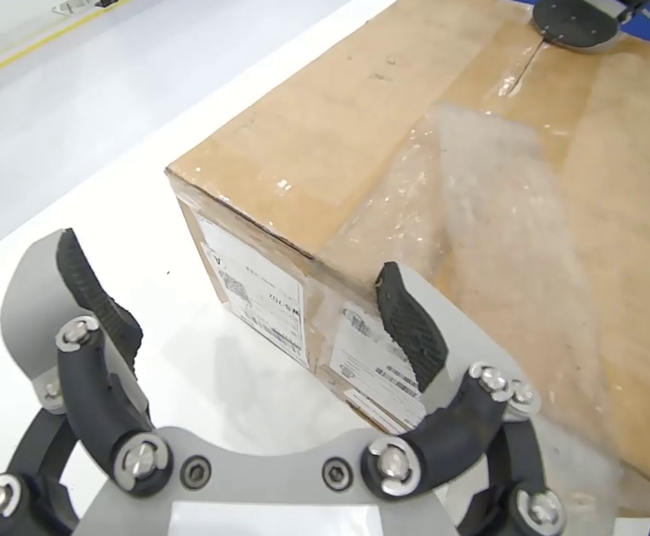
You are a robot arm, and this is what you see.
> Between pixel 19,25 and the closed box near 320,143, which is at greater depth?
pixel 19,25
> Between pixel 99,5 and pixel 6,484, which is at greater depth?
pixel 99,5
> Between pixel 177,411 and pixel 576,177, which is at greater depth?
pixel 177,411
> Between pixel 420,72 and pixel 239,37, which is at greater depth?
pixel 239,37
